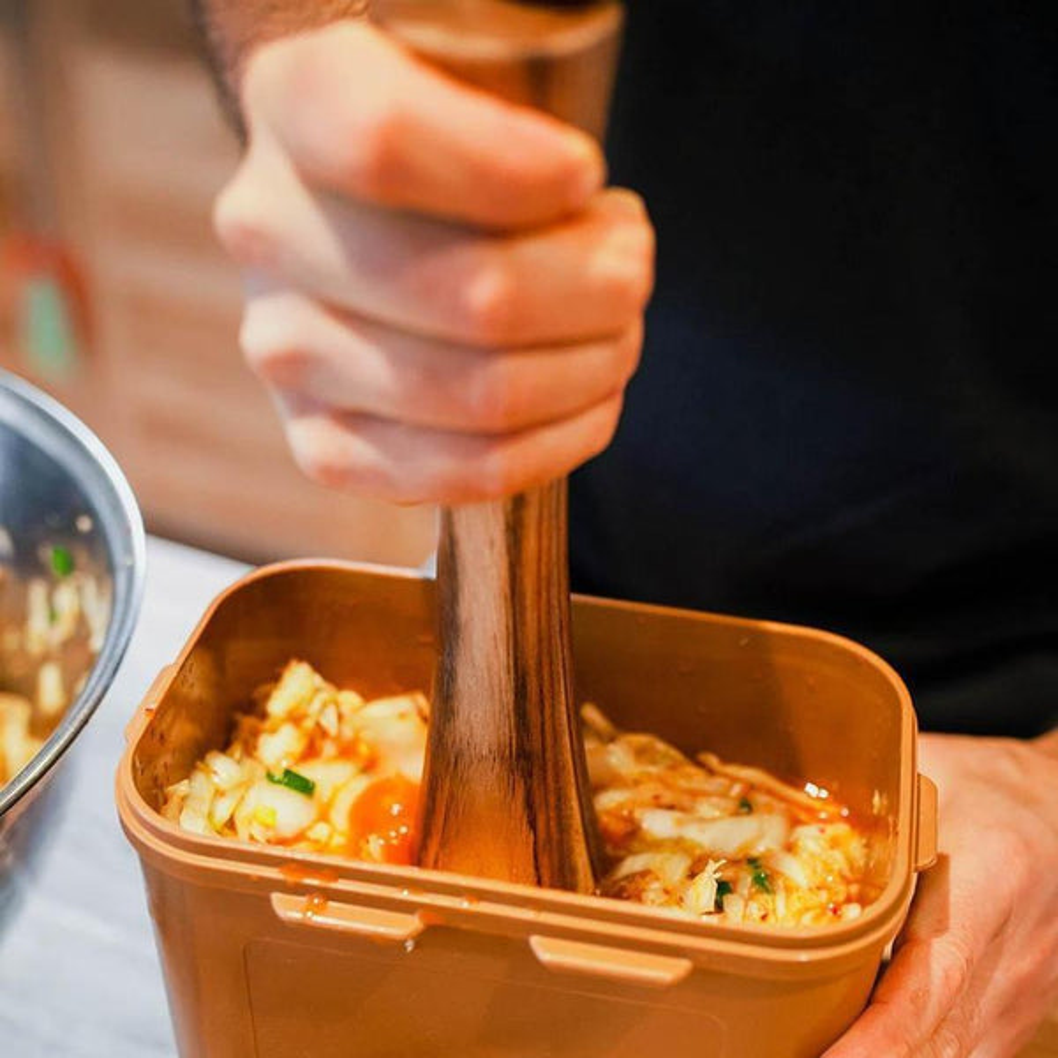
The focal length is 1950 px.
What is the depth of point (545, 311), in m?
0.373
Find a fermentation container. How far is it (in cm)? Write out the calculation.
Position in the image: (505, 937)
Opposite edges: (145, 859), (935, 838)
Apparent size = √((935 − 145)² + (859 − 838)²) = 790 px
Real size ≈ 18.9 cm
Depth = focal length × real size ÷ apparent size = 1950 × 18.9 ÷ 790 = 46.7 cm
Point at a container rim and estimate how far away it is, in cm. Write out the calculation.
Position in the image: (505, 891)
Opposite edges: (117, 778), (914, 863)
Apparent size = √((914 − 117)² + (863 − 778)²) = 802 px
Real size ≈ 18.2 cm
Depth = focal length × real size ÷ apparent size = 1950 × 18.2 ÷ 802 = 44.3 cm
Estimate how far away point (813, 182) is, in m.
0.590
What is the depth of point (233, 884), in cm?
45.1
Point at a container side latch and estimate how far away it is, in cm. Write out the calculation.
Position in the image: (609, 961)
Opposite edges: (529, 946), (688, 974)
Apparent size = √((688 − 529)² + (974 − 946)²) = 161 px
Real size ≈ 3.6 cm
Depth = focal length × real size ÷ apparent size = 1950 × 3.6 ÷ 161 = 43.6 cm
